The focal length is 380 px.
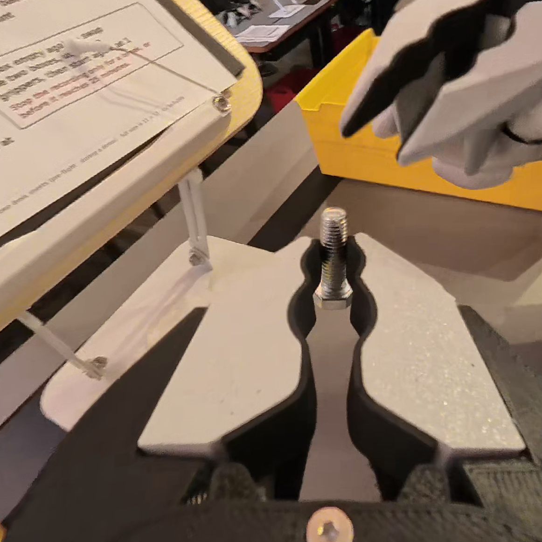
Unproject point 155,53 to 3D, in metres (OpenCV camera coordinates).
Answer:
(-0.075, -0.151, 0.276)

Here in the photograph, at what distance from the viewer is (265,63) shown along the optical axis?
3.805m

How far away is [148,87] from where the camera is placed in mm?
266

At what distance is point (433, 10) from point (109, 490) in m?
0.188

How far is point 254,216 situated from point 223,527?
1.406 feet

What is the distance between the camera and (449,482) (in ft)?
0.187

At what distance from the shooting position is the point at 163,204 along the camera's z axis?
261.6 centimetres

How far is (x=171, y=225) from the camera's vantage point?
0.499m

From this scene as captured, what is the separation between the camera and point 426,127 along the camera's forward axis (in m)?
0.119

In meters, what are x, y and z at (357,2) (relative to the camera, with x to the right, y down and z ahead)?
(0.782, -2.333, 3.170)

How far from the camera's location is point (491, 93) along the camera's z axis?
0.117 meters

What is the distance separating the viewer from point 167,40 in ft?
0.928

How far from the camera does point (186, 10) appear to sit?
0.298m

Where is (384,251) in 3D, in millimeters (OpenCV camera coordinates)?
(36, -6, 111)
